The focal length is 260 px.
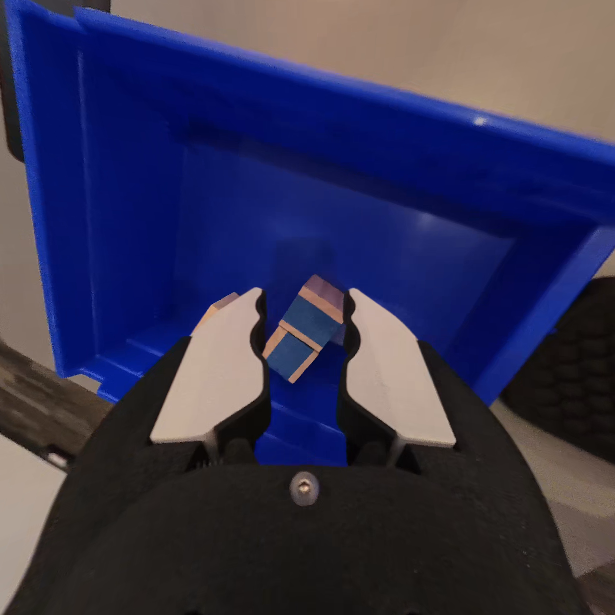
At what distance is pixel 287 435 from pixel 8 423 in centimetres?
321.1

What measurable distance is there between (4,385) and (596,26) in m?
3.066

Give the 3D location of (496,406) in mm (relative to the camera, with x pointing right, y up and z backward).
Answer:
(161, -84, -220)

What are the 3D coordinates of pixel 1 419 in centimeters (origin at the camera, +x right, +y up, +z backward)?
(-252.0, -91.8, -212.2)

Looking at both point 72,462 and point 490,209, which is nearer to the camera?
point 490,209

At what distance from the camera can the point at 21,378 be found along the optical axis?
1.806m

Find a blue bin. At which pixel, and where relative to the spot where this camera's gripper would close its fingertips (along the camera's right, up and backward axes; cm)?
(133, 199), offset (-12.5, 7.0, -4.3)

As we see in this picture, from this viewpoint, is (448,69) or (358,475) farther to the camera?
(448,69)

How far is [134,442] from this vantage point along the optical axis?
0.060m

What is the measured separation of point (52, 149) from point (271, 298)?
16.2cm

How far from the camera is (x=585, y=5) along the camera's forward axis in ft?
0.446

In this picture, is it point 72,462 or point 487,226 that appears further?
point 72,462

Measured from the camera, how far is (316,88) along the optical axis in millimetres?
95

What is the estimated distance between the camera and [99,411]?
1686 mm

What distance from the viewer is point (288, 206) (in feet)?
0.677

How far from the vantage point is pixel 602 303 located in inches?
6.47

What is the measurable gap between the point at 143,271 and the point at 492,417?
0.248 meters

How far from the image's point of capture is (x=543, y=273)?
5.84 inches
